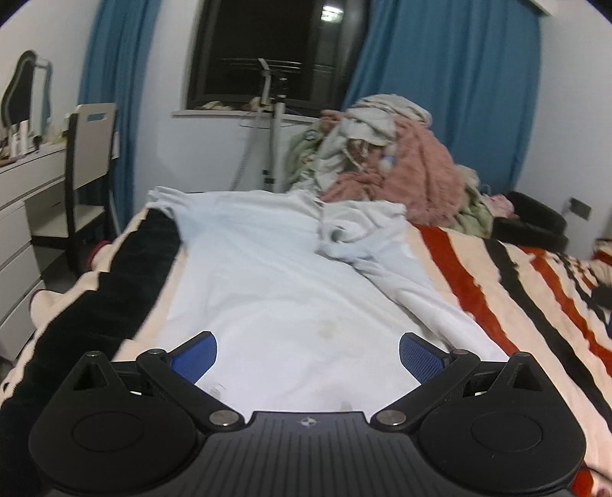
pixel x=217, y=167 depth	157 cm.
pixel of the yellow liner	Yellow liner not visible.
pixel of the garment steamer stand	x=274, y=126
striped blanket position in the image	x=536, y=291
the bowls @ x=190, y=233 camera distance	Not in this picture.
3D distance between the chair @ x=88, y=164 and pixel x=406, y=192	133 cm.
sensor-to-pixel x=446, y=294 distance	45 cm.
